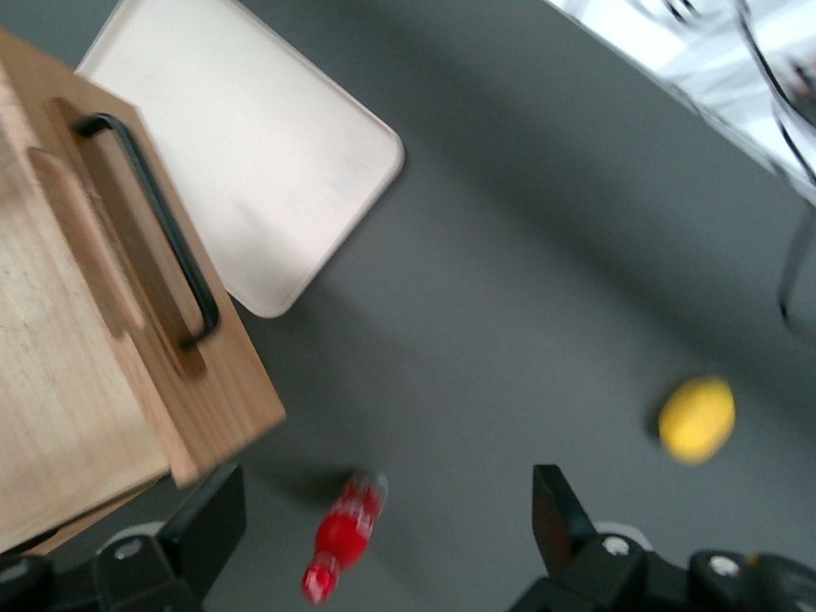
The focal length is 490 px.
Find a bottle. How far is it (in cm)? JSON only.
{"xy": [344, 532], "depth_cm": 47.3}
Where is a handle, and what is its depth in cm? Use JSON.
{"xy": [196, 283], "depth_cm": 28.3}
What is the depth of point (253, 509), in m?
0.620
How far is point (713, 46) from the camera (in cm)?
52.4
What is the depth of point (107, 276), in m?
0.252
